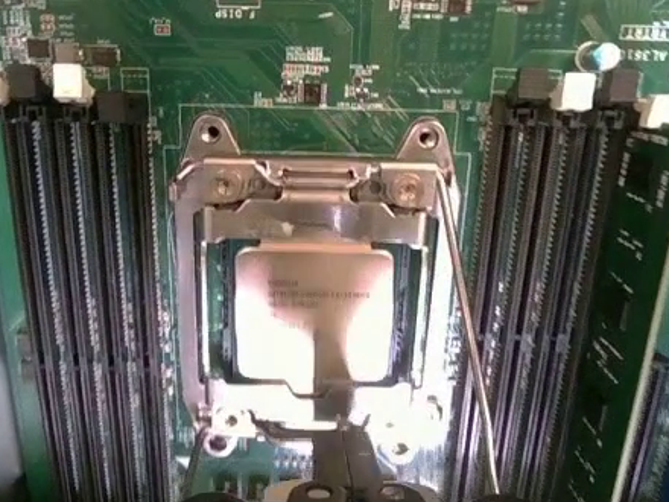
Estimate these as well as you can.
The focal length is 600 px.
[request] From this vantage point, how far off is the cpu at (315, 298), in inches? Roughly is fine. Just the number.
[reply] 6
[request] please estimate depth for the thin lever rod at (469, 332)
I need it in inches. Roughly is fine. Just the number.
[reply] 7
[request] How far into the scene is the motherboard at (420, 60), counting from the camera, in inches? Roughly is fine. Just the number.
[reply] 6
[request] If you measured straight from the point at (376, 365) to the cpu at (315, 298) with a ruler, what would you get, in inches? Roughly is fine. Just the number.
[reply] 1
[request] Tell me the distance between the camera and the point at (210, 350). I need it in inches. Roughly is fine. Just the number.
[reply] 7
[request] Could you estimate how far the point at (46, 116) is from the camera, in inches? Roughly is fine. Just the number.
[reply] 5
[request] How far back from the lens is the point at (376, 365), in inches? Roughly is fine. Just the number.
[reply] 7
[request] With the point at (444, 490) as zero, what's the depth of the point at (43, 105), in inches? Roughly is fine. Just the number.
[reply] -2
